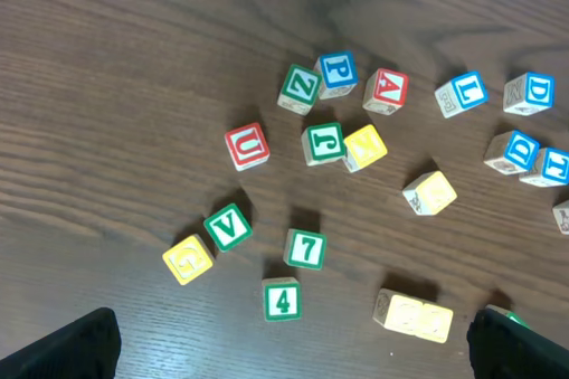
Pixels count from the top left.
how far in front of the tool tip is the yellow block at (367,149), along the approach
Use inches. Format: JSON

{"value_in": 9.3}

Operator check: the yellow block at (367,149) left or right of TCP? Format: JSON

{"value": "right"}

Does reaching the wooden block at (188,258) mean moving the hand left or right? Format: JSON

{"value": "left"}

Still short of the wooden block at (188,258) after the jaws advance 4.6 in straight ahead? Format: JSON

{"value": true}

